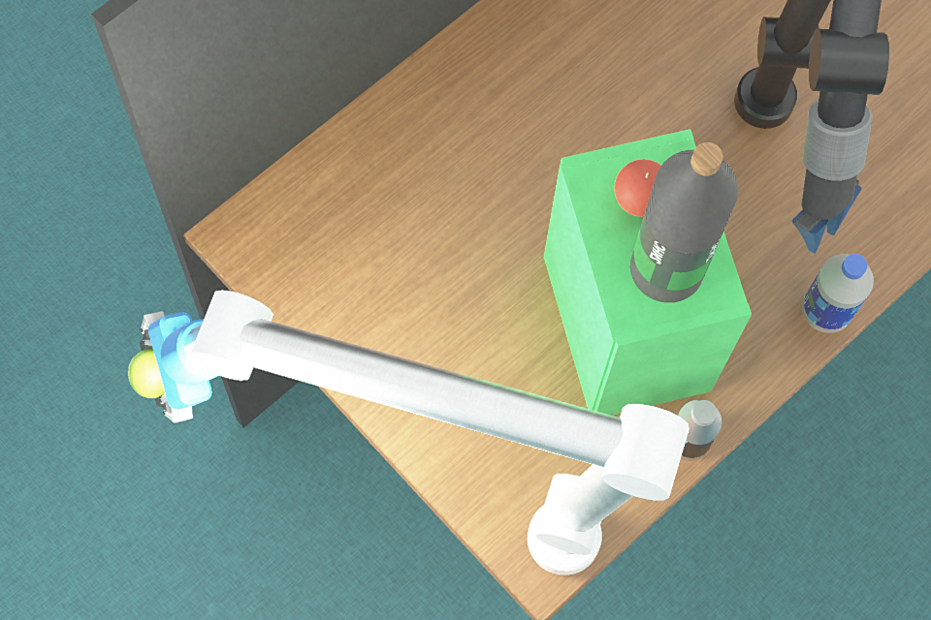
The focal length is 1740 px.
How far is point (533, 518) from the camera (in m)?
2.22
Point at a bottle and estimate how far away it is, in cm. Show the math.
Pixel: (683, 223)
Opposite edges: (647, 206), (720, 237)
Size in pixels = sqrt((720 - 647)^2 + (237 - 206)^2) = 79 px
True size ≈ 8.5 cm
Depth = focal length * true size / size in pixels = 1740 * 8.5 / 79 = 187.2 cm
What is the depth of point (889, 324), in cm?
334.4
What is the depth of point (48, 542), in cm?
316.2
